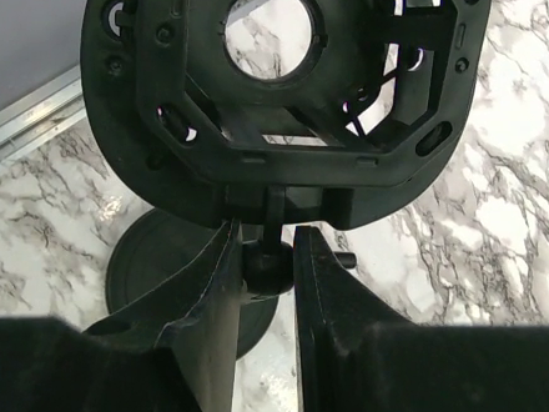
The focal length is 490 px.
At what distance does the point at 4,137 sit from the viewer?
315 mm

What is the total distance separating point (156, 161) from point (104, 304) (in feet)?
0.65

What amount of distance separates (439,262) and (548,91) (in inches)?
8.41

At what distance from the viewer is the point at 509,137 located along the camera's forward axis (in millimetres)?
424

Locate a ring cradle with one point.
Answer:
[278,59]

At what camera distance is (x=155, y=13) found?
0.11 meters

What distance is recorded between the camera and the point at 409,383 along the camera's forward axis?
0.03 meters

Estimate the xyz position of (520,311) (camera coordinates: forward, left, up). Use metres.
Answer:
(0.396, -0.202, -0.086)

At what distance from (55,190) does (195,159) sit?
0.22 meters

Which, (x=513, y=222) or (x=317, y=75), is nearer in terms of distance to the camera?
(x=317, y=75)

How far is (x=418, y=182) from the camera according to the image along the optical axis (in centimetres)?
14.8

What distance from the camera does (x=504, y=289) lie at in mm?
395

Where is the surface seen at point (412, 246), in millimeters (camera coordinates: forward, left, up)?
(376, -107, -31)

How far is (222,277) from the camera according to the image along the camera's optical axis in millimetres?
103

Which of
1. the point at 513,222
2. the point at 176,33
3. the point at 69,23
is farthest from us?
the point at 513,222

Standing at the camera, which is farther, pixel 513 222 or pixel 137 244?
pixel 513 222

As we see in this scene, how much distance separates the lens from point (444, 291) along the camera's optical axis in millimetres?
378

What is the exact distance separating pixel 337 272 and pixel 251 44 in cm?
29.5
